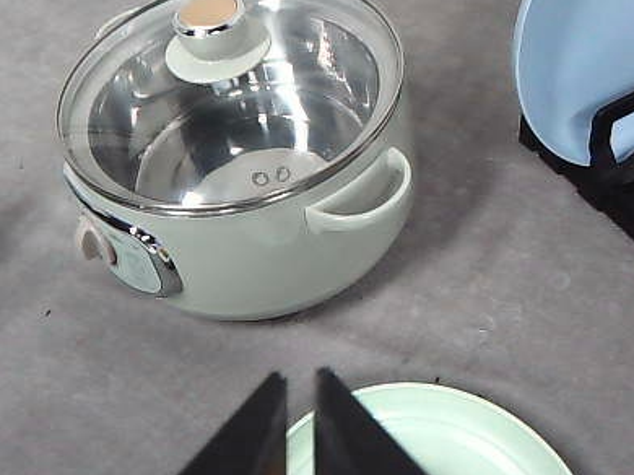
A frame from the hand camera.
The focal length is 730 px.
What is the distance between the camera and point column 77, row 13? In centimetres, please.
Roughly 83 centimetres

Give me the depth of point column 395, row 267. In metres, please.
Roughly 0.55 metres

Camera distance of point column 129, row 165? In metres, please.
Roughly 0.54 metres

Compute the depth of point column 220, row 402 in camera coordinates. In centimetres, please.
Roughly 50 centimetres

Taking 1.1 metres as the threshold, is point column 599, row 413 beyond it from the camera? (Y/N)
N

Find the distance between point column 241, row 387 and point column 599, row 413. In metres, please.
Roughly 0.23 metres

